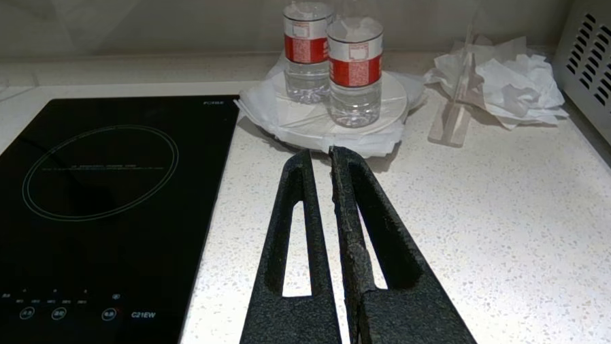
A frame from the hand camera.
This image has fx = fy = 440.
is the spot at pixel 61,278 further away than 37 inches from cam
No.

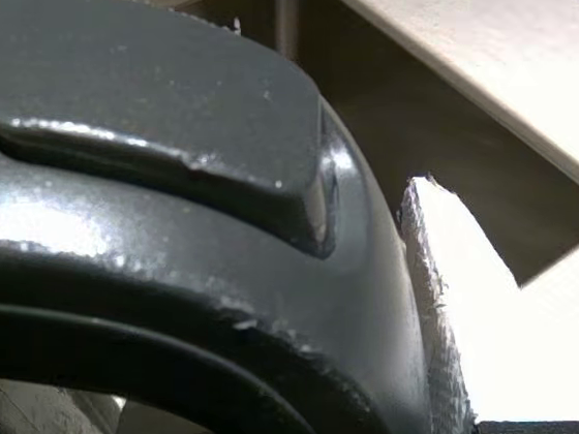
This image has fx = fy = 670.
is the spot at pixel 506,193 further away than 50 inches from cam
No.

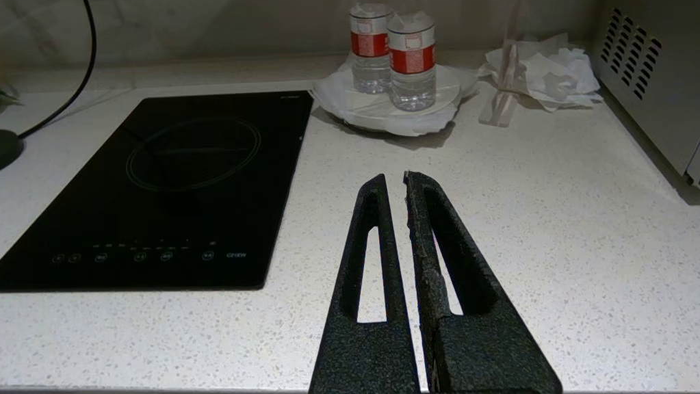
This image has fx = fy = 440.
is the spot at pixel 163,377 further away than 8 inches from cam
Yes.

